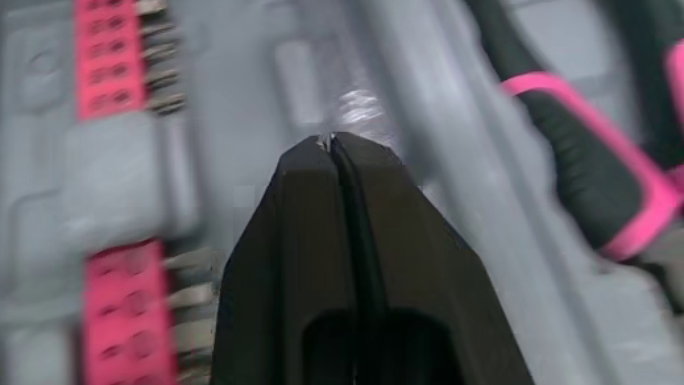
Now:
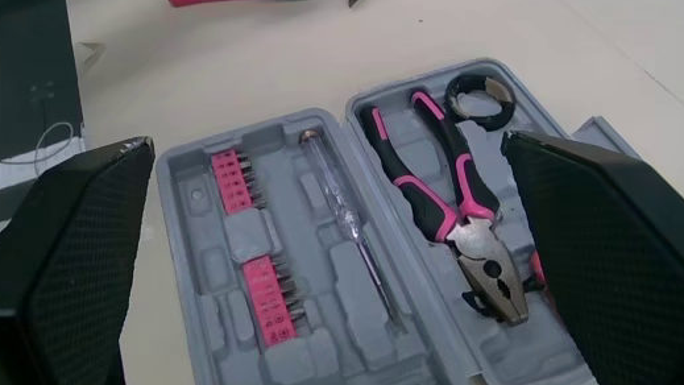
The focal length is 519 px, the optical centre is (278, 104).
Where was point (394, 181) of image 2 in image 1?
[509, 83]
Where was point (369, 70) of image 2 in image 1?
out of view
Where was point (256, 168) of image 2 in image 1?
[179, 16]
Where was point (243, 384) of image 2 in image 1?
out of view
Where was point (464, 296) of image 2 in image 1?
out of view
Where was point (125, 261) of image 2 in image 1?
on the gripper
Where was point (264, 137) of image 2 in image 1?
out of view
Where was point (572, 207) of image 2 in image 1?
on the gripper
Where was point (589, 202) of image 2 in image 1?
on the gripper
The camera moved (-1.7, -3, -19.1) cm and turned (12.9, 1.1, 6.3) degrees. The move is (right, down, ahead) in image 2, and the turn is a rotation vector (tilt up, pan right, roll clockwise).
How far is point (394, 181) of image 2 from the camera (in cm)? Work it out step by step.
Same point in image 1: (509, 83)
Lens distortion: small
Corrected for the turn = (509, 83) rotated by (-12.9, -1.1, -6.3) degrees = (502, 175)
Parallax in x = 502 − 394 = 108 px
Pixels from centre = 502 − 278 = 224 px
Depth = (focal length × move right − pixels from centre × move ahead) ÷ parallax = (519 × (-1.7) − 224 × (-19.1)) ÷ 108 = (-882.3 − (-4278.4)) ÷ 108 = 3396.1 ÷ 108 = 31.4 cm
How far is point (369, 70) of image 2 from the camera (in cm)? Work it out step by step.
Same point in image 1: out of view, so can't triangulate
Depth by eye ≈ 40.2 cm
